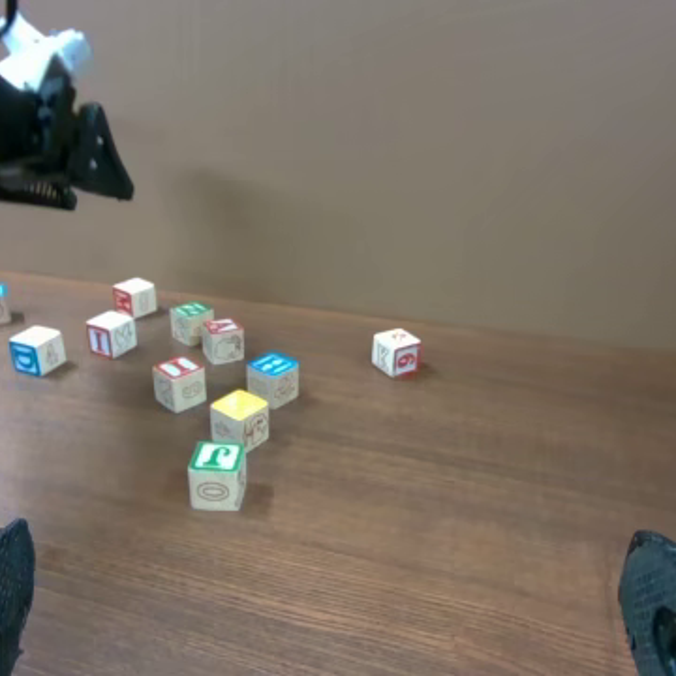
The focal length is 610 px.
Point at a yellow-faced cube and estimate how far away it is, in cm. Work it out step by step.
Location: (241, 410)
Opposite edges: (211, 421), (267, 421)
Span in pixels = 267 - 211 = 56 px
Actual span: about 3.8 cm
Distance = focal length * actual span / span in pixels = 610 * 3.8 / 56 = 41.4 cm
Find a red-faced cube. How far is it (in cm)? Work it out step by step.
Location: (111, 327)
Opposite edges: (89, 335), (136, 335)
Span in pixels = 136 - 89 = 47 px
Actual span: about 4.0 cm
Distance = focal length * actual span / span in pixels = 610 * 4.0 / 47 = 51.9 cm
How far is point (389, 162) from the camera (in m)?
0.574
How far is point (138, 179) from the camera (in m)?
0.642
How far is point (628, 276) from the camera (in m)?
0.565
